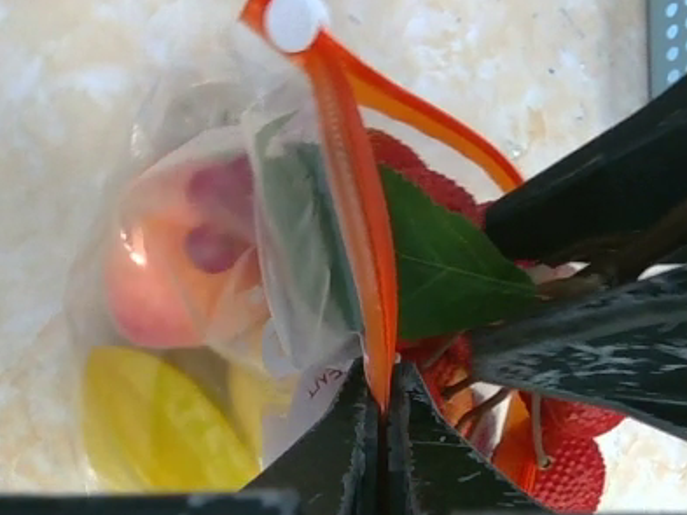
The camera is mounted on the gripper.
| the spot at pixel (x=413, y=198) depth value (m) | 0.147 |
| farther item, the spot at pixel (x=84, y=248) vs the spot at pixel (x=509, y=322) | spot at pixel (x=84, y=248) |
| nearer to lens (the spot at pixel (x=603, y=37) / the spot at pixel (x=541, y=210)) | spot at pixel (x=541, y=210) |
